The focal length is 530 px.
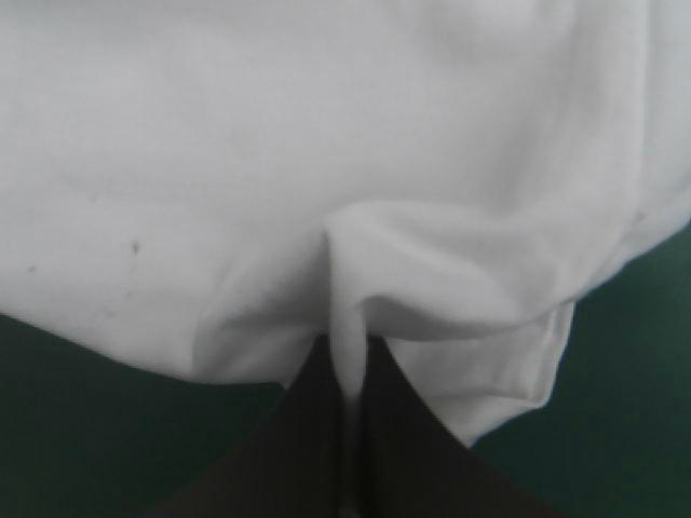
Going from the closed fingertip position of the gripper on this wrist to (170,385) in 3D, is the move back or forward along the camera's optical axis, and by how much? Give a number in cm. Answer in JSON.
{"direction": "forward", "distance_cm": 3.2}

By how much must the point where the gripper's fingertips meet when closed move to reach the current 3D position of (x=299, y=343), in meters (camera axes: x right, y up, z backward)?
(-0.012, 0.005, -0.008)

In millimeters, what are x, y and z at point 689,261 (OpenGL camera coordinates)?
(75, -6, -118)

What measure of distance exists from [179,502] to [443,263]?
0.251 feet

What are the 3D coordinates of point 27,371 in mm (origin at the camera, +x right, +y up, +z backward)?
(-96, -42, -163)

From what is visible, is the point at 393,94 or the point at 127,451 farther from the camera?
the point at 127,451

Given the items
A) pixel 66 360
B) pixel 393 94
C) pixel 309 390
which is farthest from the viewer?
pixel 66 360

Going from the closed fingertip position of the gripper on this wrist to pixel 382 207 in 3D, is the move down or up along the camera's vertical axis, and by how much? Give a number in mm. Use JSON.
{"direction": "up", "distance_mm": 38}

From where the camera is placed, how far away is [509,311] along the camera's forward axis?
4.72 inches

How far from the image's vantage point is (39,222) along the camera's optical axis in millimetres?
136

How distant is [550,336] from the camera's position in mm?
128

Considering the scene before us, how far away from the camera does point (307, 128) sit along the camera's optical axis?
4.97 inches

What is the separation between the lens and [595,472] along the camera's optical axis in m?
0.136

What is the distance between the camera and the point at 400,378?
9.8 cm

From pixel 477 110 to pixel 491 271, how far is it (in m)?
0.036

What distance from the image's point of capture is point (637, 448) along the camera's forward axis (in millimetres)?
132

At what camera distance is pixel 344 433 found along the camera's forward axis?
0.337 ft

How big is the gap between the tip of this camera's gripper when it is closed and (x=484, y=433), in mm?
38

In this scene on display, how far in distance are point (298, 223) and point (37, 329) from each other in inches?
3.46

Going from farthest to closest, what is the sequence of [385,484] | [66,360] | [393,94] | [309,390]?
1. [66,360]
2. [393,94]
3. [309,390]
4. [385,484]

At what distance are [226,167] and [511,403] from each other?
0.295 feet

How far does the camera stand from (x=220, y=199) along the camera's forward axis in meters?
0.133

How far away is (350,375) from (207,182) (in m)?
0.062

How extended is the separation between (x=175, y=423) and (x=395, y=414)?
9.7 centimetres

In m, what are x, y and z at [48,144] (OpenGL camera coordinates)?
(-0.073, 0.022, -0.132)

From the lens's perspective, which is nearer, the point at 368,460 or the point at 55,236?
the point at 368,460
